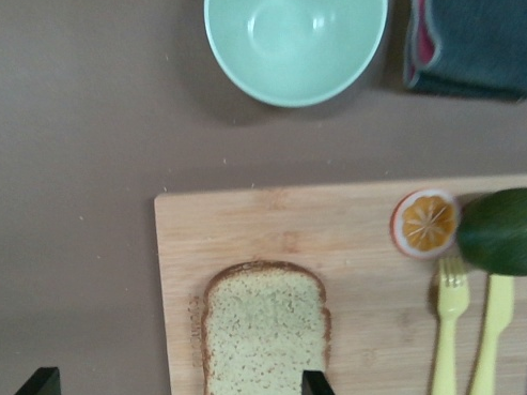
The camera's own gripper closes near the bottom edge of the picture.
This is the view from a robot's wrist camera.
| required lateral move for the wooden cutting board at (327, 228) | right |
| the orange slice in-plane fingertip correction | right 0.19m, up 0.04m |
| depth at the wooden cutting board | 0.34m |
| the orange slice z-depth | 0.34m |
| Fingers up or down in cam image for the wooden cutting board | up |
